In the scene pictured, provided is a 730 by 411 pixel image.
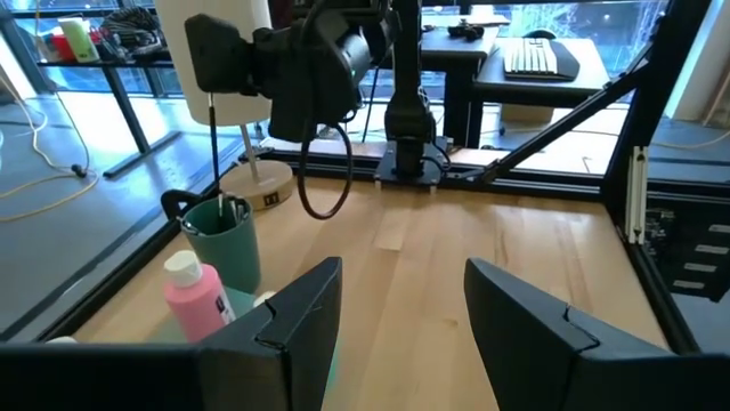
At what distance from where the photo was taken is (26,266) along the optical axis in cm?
187.2

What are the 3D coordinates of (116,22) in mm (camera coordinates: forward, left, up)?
(2322, 1600, 1189)

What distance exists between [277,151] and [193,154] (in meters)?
2.365

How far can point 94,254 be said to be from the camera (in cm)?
192.5

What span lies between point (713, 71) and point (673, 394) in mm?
3822

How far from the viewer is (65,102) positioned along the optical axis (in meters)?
3.962

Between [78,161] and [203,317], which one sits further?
[78,161]

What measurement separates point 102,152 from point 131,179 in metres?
0.669

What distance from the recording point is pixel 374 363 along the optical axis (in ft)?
1.373

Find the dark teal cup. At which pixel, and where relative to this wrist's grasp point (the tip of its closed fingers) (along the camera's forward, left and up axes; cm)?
(224, 247), offset (33.1, 18.3, -2.6)

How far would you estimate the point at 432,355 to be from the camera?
1.388ft

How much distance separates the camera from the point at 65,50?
2120 millimetres

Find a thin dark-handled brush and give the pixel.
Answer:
(215, 148)

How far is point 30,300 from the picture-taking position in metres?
1.676

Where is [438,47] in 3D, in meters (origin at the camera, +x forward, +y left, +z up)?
(1.041, -0.198, 0.458)

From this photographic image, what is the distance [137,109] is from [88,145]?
0.820m

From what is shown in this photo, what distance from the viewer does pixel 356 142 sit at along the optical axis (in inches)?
34.57

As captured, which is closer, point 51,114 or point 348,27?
point 348,27

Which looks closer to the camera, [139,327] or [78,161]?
[139,327]
